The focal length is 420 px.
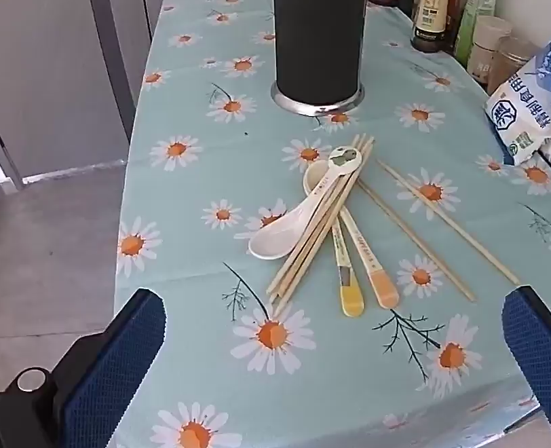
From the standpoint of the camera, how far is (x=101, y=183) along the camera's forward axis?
1.738 meters

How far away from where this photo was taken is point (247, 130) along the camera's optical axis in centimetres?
47.5

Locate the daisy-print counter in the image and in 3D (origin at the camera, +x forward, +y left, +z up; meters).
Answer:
(199, 101), at (0.522, 0.101, 0.156)

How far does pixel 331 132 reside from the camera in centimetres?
46.5

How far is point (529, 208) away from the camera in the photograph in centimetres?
36.9

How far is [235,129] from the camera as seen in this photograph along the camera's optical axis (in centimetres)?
47.8

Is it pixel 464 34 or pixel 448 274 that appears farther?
pixel 464 34

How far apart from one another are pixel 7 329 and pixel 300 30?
146.7 cm

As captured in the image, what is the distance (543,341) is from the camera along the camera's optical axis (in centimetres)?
8.2

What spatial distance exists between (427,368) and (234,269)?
17.4cm

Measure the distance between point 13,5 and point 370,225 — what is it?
4.987 feet

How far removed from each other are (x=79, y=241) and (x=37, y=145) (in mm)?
497

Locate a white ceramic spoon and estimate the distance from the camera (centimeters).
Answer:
(292,220), 37.0 centimeters

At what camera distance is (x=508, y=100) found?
421 millimetres

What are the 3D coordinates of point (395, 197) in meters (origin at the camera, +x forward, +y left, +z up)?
(0.393, -0.115, 0.024)

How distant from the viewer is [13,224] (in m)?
1.605

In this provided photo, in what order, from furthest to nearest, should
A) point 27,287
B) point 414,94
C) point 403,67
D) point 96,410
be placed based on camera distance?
point 27,287 > point 403,67 > point 414,94 > point 96,410

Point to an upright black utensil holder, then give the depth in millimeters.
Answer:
(317, 34), 416 millimeters

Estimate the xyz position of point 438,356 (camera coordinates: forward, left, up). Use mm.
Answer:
(285, -117, -102)

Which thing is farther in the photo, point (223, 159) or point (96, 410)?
point (223, 159)
